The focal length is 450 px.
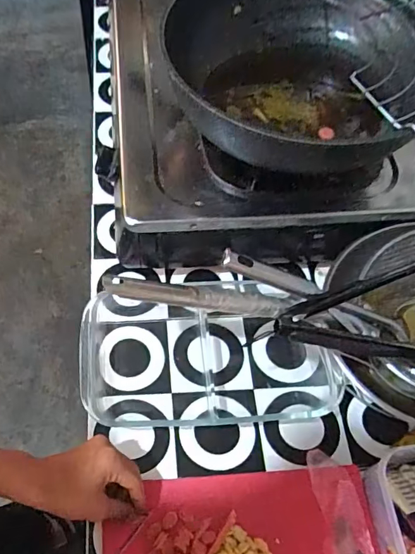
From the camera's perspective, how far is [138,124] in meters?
0.831

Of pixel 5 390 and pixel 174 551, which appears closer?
pixel 174 551

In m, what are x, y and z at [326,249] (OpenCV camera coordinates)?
(0.150, -0.032, 0.612)

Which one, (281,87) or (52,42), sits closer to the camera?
(281,87)

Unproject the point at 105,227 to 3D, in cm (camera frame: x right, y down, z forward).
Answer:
(-15.0, -7.0, 66.2)

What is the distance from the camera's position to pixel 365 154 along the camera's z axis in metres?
0.463

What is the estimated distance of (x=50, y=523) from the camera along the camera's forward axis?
1.039 metres

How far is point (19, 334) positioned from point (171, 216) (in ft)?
3.581

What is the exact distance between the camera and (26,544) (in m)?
0.995

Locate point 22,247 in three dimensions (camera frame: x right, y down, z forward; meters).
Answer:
(-0.688, -0.109, 1.632)

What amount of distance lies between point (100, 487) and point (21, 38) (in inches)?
100.33

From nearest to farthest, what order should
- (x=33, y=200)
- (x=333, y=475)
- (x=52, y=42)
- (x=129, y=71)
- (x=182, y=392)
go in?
(x=333, y=475)
(x=182, y=392)
(x=129, y=71)
(x=33, y=200)
(x=52, y=42)

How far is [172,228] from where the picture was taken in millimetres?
524

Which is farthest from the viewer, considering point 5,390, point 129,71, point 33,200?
point 33,200

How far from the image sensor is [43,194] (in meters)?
1.797

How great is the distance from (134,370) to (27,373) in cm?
98.8

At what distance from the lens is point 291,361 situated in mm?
563

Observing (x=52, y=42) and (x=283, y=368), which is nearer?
(x=283, y=368)

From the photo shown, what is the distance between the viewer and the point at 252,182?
54.1 cm

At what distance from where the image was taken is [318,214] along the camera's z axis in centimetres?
54.7

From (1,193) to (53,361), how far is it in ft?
2.549

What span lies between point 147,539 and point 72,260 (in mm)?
1280

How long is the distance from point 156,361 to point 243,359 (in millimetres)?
108
